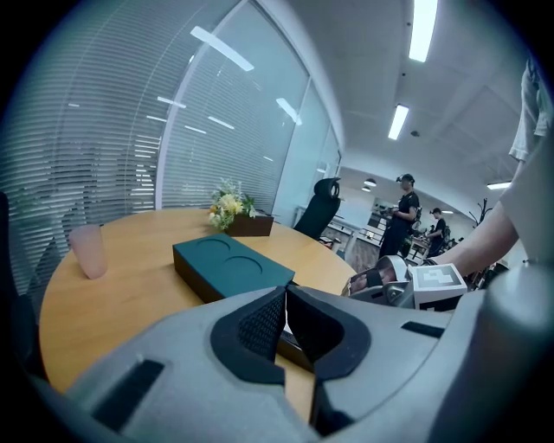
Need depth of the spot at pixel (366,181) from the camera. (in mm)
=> It's 3665mm away.
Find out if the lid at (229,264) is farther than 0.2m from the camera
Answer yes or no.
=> yes
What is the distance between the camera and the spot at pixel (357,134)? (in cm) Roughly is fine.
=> About 286cm.
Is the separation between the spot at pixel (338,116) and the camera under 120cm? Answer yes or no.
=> no
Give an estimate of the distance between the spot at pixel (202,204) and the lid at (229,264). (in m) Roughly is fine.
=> The distance is about 0.67m.
